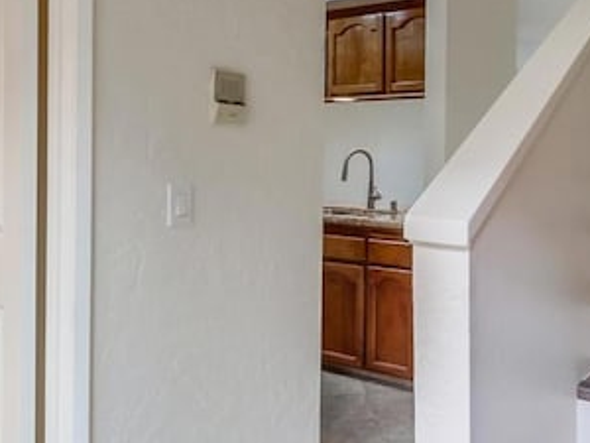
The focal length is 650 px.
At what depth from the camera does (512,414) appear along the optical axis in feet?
4.04

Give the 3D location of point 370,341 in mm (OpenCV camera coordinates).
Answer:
(446, 679, 3764)

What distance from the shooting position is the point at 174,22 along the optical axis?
195 centimetres

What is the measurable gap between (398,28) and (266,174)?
2328mm

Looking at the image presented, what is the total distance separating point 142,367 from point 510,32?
2.73 m

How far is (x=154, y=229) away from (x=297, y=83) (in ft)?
2.43

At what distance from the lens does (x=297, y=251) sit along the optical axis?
2.41 meters

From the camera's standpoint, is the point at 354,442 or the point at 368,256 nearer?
the point at 354,442

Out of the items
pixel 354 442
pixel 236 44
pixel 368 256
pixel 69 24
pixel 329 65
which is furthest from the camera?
pixel 329 65

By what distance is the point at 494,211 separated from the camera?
3.72ft

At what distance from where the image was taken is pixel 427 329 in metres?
1.15

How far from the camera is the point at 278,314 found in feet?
7.75

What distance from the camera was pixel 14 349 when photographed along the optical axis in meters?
1.92

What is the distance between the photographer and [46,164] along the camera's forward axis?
6.20ft

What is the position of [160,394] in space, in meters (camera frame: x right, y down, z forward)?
(-0.37, 0.49, 2.04)

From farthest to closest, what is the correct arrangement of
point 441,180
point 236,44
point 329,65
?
point 329,65 > point 236,44 > point 441,180

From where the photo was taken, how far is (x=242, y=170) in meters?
2.19

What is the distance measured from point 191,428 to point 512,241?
51.1 inches

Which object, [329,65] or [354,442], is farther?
[329,65]

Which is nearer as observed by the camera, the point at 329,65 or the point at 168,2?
the point at 168,2

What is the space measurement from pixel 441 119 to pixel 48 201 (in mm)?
1955

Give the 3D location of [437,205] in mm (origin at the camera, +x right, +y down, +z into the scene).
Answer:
(251, -27, 1114)

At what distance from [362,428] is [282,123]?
1.61 metres
